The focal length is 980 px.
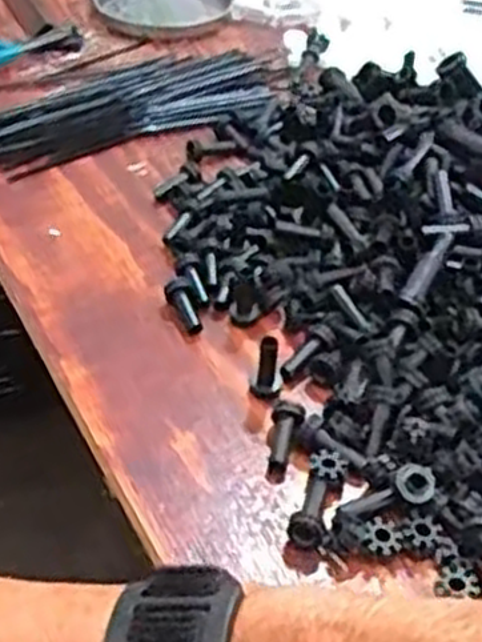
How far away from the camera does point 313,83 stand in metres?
0.813

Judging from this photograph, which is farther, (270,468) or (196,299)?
(196,299)

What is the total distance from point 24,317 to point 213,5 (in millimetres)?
470

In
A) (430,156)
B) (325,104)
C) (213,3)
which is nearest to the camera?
(430,156)

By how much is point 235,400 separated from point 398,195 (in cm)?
18.6

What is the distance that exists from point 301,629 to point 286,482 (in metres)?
0.263

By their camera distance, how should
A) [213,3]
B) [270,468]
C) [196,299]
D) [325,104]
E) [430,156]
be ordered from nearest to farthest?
[270,468] < [196,299] < [430,156] < [325,104] < [213,3]

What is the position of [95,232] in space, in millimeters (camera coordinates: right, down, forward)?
(-100, -61, 663)

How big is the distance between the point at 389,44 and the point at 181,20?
0.202 metres

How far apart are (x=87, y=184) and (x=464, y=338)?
29.5cm

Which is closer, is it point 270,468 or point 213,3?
point 270,468

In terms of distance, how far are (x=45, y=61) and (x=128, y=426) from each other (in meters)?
0.446

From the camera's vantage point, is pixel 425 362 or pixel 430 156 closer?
pixel 425 362

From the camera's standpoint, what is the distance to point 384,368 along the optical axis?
543mm

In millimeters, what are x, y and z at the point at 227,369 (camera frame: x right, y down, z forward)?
(-9, 28, 566)

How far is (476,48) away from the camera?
85.1 centimetres

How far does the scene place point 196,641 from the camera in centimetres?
25.2

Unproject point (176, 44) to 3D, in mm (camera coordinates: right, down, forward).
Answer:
(-60, -255, 888)

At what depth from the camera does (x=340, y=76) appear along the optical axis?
2.662ft

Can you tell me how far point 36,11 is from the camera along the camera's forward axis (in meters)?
0.946

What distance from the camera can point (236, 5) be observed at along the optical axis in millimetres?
936

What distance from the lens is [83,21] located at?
938 millimetres

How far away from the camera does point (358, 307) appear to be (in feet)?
1.921
